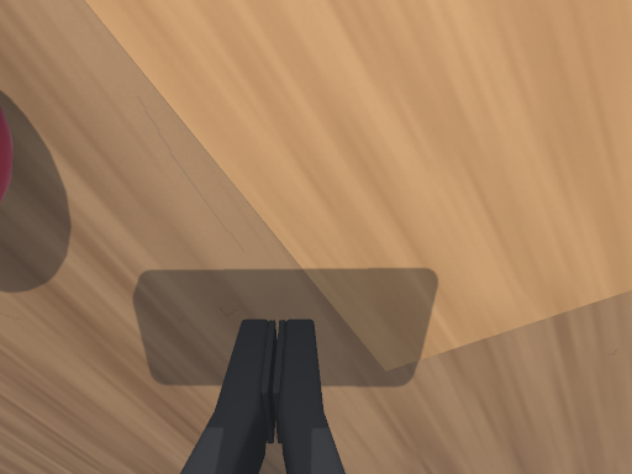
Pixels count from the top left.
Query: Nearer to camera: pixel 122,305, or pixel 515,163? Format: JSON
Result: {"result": "pixel 515,163"}
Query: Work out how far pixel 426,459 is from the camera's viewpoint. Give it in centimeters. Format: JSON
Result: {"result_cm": 17}
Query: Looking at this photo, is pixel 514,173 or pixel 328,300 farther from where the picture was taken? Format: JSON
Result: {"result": "pixel 328,300"}
